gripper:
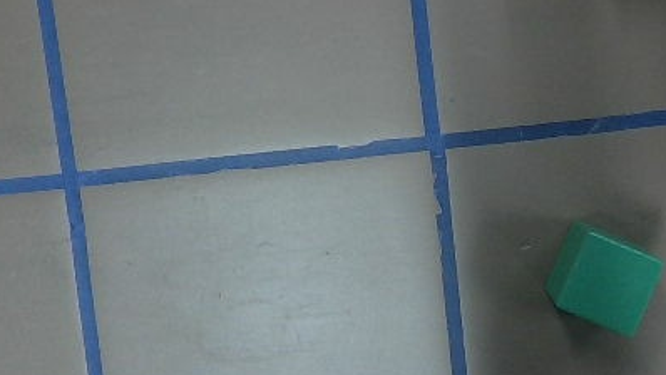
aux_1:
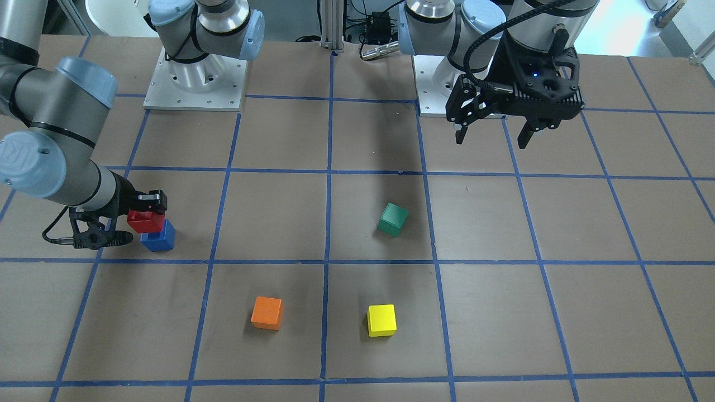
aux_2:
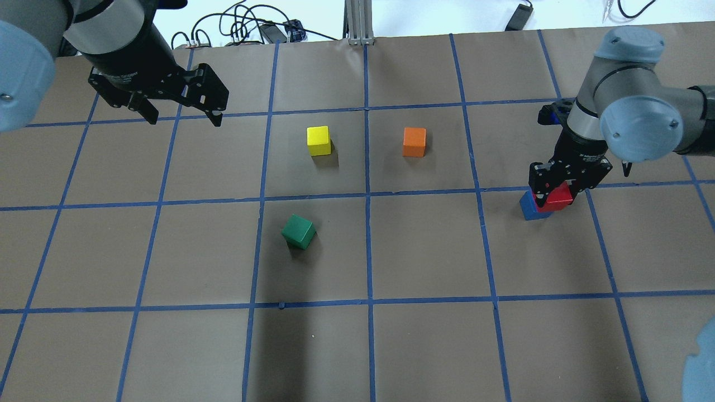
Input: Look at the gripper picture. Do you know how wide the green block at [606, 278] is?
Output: Close to 6.3 cm.
